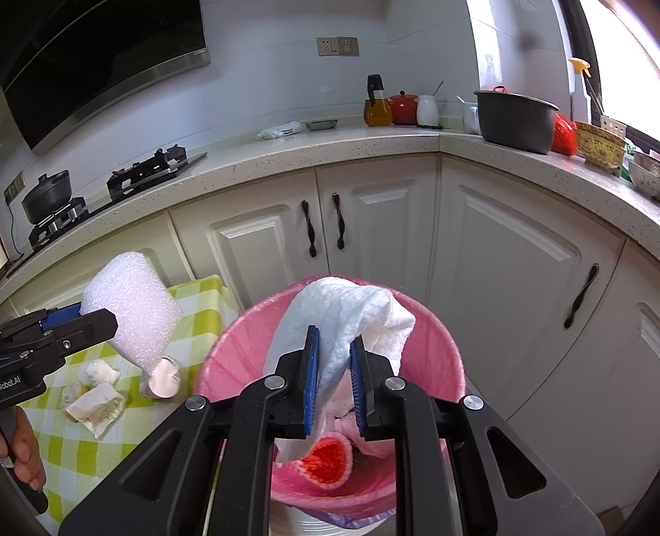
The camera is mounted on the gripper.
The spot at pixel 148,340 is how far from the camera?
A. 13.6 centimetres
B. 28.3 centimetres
A
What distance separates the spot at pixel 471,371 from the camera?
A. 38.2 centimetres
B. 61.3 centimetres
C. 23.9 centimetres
B
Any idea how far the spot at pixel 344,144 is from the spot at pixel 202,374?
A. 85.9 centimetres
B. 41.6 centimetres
B
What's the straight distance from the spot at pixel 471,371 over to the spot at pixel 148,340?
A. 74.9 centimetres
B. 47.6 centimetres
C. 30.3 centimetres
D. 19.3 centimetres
A
